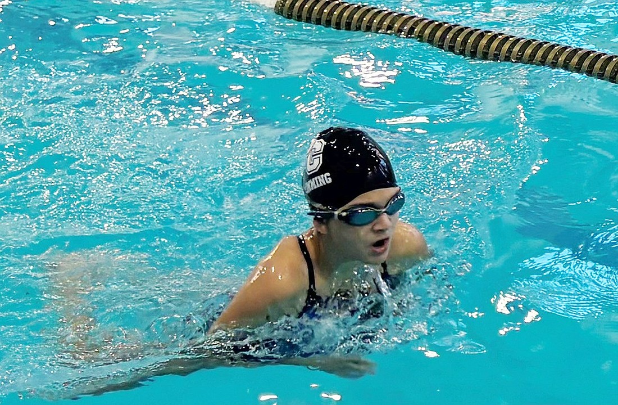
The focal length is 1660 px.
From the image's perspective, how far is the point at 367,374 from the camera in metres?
6.40

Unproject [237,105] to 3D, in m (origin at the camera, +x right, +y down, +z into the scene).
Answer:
(-0.46, -0.62, 10.58)

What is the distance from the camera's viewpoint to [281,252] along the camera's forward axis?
6.20 meters

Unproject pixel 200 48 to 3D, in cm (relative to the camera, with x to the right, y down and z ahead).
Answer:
(-78, -111, 1201)

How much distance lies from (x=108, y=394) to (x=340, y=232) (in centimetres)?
110

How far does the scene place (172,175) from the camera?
910 centimetres

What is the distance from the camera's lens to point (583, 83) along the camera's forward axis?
35.6 ft

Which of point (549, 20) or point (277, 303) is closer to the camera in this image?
point (277, 303)

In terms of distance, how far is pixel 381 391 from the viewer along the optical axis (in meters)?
6.36

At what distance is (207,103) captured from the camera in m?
10.6

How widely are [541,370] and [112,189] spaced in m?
3.20

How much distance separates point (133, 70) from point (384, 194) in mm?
5790

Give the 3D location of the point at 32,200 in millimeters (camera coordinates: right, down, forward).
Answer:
(-1459, -10, 8789)

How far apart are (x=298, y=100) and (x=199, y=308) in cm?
369

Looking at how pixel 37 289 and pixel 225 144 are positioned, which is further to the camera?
pixel 225 144

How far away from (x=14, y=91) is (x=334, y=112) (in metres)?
2.17

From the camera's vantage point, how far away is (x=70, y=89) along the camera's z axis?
10930 mm

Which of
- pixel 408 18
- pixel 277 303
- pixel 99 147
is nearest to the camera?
pixel 277 303

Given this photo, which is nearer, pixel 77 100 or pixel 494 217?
pixel 494 217

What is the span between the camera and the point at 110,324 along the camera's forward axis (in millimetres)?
7086

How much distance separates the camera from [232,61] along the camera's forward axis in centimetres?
1159

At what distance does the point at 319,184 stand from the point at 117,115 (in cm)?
451

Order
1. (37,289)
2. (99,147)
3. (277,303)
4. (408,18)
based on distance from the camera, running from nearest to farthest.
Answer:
1. (277,303)
2. (37,289)
3. (99,147)
4. (408,18)
